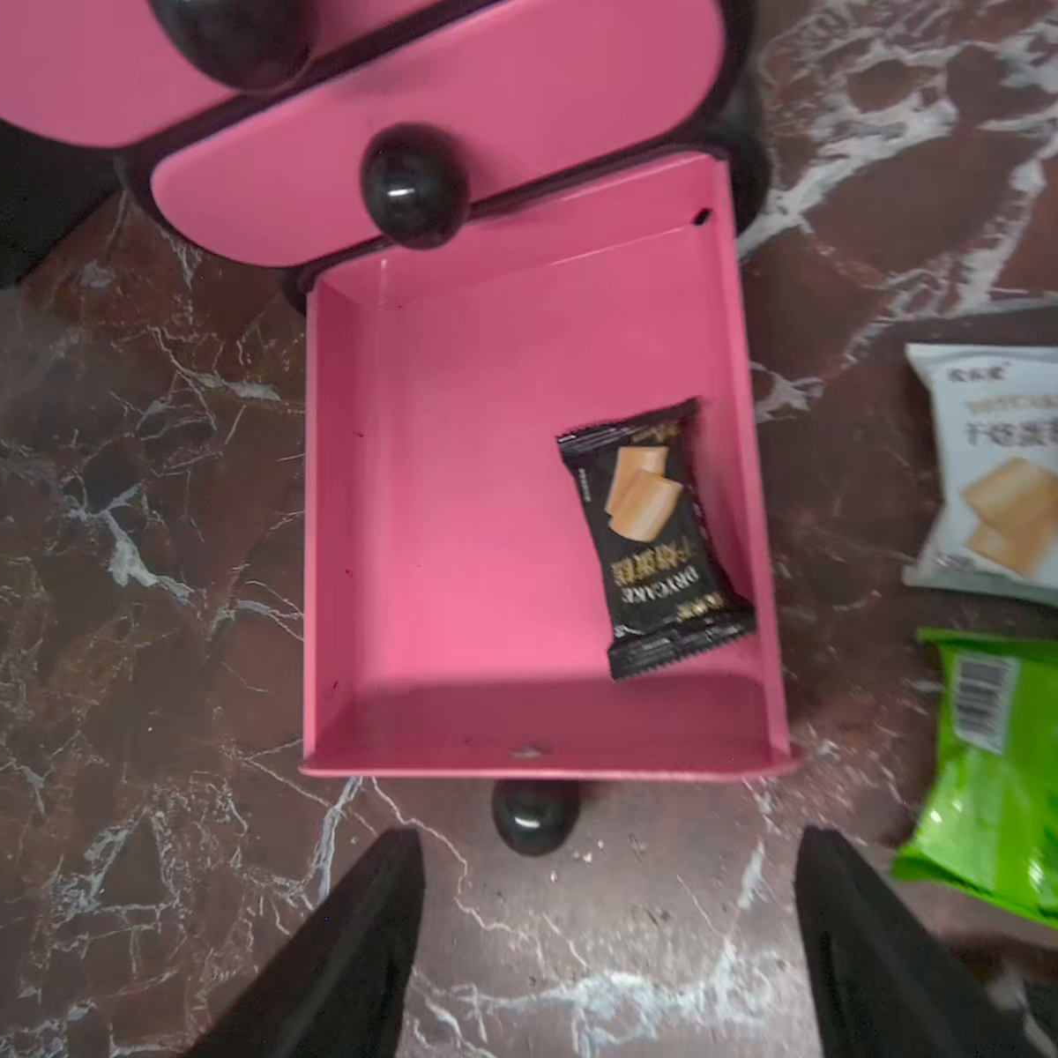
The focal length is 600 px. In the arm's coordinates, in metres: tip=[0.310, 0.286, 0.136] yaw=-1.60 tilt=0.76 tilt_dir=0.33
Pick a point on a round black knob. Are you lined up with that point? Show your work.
Round black knob: at (412, 170)
Spot straight below the gripper: (698, 780)
Gap right in the image ≈ -0.060 m
Gap up in the image ≈ 0.150 m
Image right, in the arm's axes = (cos(yaw), sin(yaw)) = (cos(-1.60), sin(-1.60)) = (-0.029, -1.000)
Image up, in the arm's axes = (-sin(yaw), cos(yaw)) = (1.000, -0.029)
Move = gap right × image right + gap up × image up = -0.060 × (-0.029, -1.000) + 0.150 × (1.000, -0.029) = (0.152, 0.056) m
Goal = tip + move = (0.310, 0.286) + (0.152, 0.056) = (0.462, 0.342) m
Distance to move = √(0.152² + 0.056²) = 0.162 m
Lined up (within 0.02 m)? 0.162 ≥ 0.02, so no
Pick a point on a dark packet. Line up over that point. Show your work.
Dark packet: at (676, 607)
Spot straight below the gripper: (698, 780)
Gap right in the image ≈ -0.007 m
Gap up in the image ≈ 0.048 m
Image right, in the arm's axes = (cos(yaw), sin(yaw)) = (cos(-1.60), sin(-1.60)) = (-0.029, -1.000)
Image up, in the arm's axes = (-sin(yaw), cos(yaw)) = (1.000, -0.029)
Move = gap right × image right + gap up × image up = -0.007 × (-0.029, -1.000) + 0.048 × (1.000, -0.029) = (0.048, 0.006) m
Goal = tip + move = (0.310, 0.286) + (0.048, 0.006) = (0.358, 0.292) m
Distance to move = √(0.048² + 0.006²) = 0.048 m
Already lined up (within 0.02 m)? 0.048 ≥ 0.02, so no
